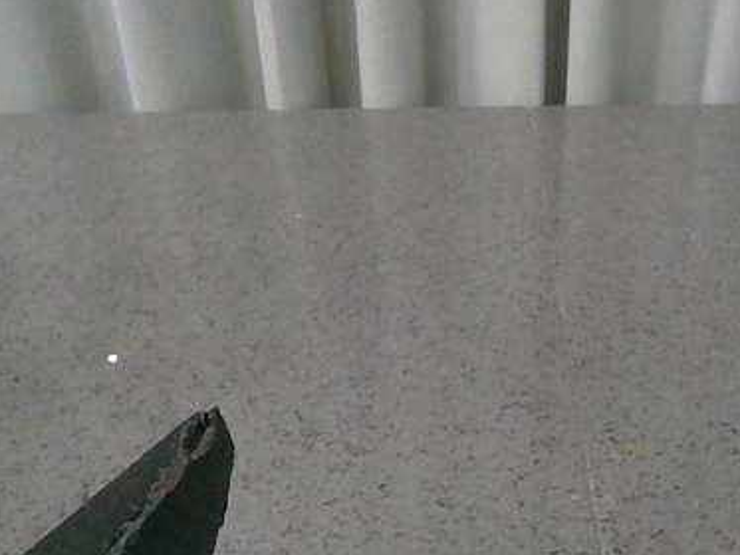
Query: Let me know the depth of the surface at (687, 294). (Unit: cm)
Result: about 40.4 cm
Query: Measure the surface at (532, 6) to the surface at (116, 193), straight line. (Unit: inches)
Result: about 14.0 in
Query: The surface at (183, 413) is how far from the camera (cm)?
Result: about 35.5 cm
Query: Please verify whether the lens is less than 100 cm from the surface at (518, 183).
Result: yes
